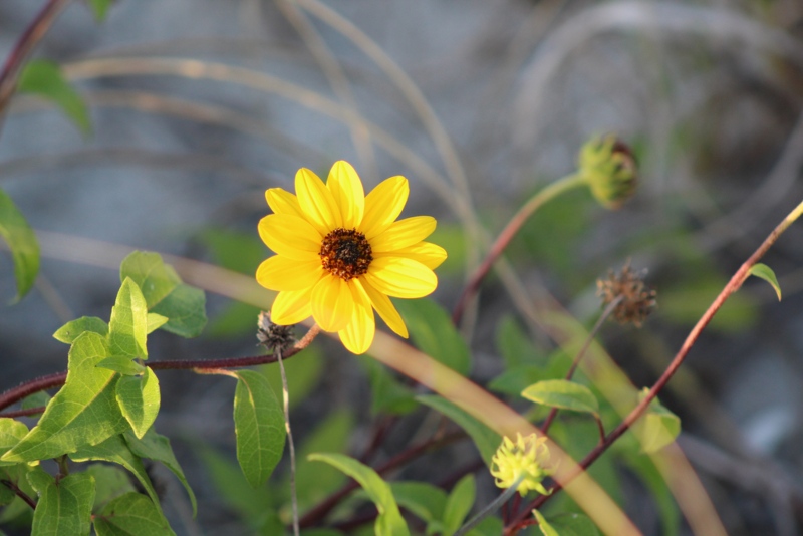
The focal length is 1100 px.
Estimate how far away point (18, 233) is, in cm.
37.4
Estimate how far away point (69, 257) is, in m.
0.657
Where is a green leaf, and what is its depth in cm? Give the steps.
Position in the image: (257, 427)
Edges: (252, 370), (262, 484)
Size in pixels = sqrt((262 - 252)**2 + (484 - 370)**2) = 114 px
Actual size ~ 3.5 cm
Distance from the camera = focal length * actual size / size in pixels = 1100 * 3.5 / 114 = 33.8 cm
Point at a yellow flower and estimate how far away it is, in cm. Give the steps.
Position in the image: (344, 253)
Edges: (264, 217), (431, 291)
Size in pixels = sqrt((431 - 264)**2 + (291 - 217)**2) = 183 px
Actual size ~ 5.7 cm
Distance from the camera = focal length * actual size / size in pixels = 1100 * 5.7 / 183 = 34.3 cm
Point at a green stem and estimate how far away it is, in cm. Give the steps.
Position in the image: (510, 234)
Edges: (452, 320), (572, 174)
Size in pixels = sqrt((572 - 452)**2 + (320 - 174)**2) = 189 px
Actual size ~ 7.9 cm
Distance from the camera = focal length * actual size / size in pixels = 1100 * 7.9 / 189 = 46.0 cm
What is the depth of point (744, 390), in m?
0.637
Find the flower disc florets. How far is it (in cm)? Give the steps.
Position in the image: (521, 464)
Edges: (496, 482), (546, 446)
Size in pixels = sqrt((546 - 496)**2 + (482 - 446)**2) = 62 px
Actual size ~ 1.8 cm
Distance from the camera = focal length * actual size / size in pixels = 1100 * 1.8 / 62 = 31.9 cm
